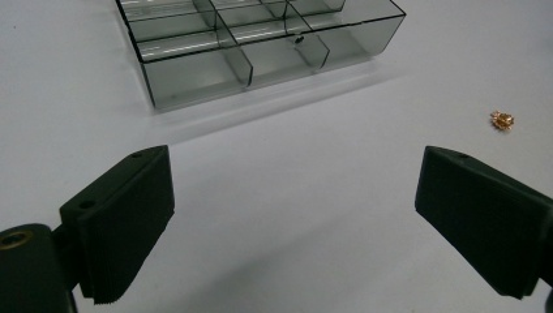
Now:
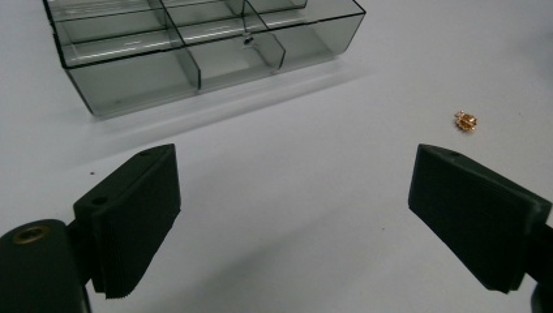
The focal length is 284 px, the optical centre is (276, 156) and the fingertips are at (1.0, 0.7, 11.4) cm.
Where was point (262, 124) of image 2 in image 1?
[305, 120]
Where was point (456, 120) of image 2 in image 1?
[492, 119]
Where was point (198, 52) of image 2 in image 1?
[249, 51]
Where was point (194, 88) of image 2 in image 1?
[244, 84]
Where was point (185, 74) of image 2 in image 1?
[234, 72]
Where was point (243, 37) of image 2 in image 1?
[293, 36]
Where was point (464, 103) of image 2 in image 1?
[498, 103]
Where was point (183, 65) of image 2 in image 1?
[231, 64]
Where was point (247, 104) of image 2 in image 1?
[289, 102]
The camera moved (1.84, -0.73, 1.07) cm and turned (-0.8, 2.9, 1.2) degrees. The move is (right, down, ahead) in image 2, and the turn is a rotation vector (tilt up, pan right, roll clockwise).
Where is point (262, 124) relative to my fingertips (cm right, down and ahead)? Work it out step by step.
In image 1: (305, 120)
Lens distortion: small
With the camera's turn undone = (305, 120) rotated by (0.8, -2.9, -1.2) degrees = (290, 116)
Shift in x = 290 - 262 = 28 px
Pixels from centre = 290 - 276 = 14 px
Depth = (focal length * move right - pixels from centre * move ahead) / shift = (284 * 1.84 - 14 * 1.07) / 28 = (522.56 - 14.98) / 28 = 507.58 / 28 = 18.1 cm
Right of the camera = (x - centre x) * depth / focal length = (262 - 276) * 18.1 / 284 = -0.9 cm
Down from the camera = (y - centre y) * depth / focal length = (124 - 156) * 18.1 / 284 = -2.0 cm
Offset = (right, down, depth) - fingertips = (-0.9, -2.0, 18.1) - (1.0, 0.7, 11.4) = (-1.9, -2.7, 6.7) cm
Between the fingers? no
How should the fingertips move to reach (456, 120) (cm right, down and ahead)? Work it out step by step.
In image 1: (492, 119)
Lens distortion: small
With the camera's turn undone = (492, 119) rotated by (0.8, -2.9, -1.2) degrees = (470, 112)
Shift in x = 470 - 456 = 14 px
Pixels from centre = 470 - 276 = 194 px
Depth = (focal length * move right - pixels from centre * move ahead) / shift = (284 * 1.84 - 194 * 1.07) / 14 = (522.56 - 207.58) / 14 = 314.98 / 14 = 22.5 cm
Right of the camera = (x - centre x) * depth / focal length = (456 - 276) * 22.5 / 284 = 14.3 cm
Down from the camera = (y - centre y) * depth / focal length = (120 - 156) * 22.5 / 284 = -2.9 cm
Offset = (right, down, depth) - fingertips = (14.3, -2.9, 22.5) - (1.0, 0.7, 11.4) = (13.3, -3.6, 11.1) cm
Between the fingers? no
